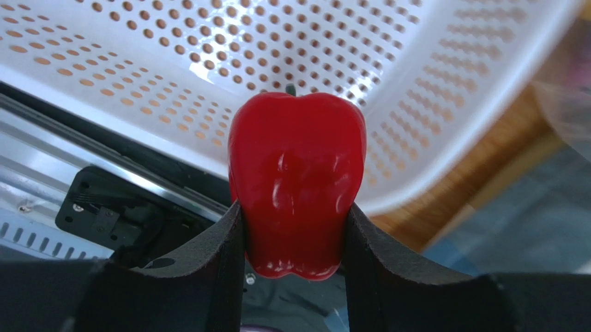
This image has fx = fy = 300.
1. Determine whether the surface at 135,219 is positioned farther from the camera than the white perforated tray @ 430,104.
yes
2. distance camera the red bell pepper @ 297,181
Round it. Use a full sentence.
The red bell pepper @ 297,181 appears at a camera distance of 12 cm.
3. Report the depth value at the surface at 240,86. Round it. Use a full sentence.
The distance from the camera to the surface at 240,86 is 25 cm.
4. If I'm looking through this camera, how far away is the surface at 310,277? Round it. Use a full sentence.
Measured from the camera, the surface at 310,277 is 13 cm away.
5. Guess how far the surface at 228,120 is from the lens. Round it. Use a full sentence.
The estimated depth of the surface at 228,120 from the camera is 24 cm.
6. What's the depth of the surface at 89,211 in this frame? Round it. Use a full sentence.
The surface at 89,211 appears at a camera distance of 27 cm.
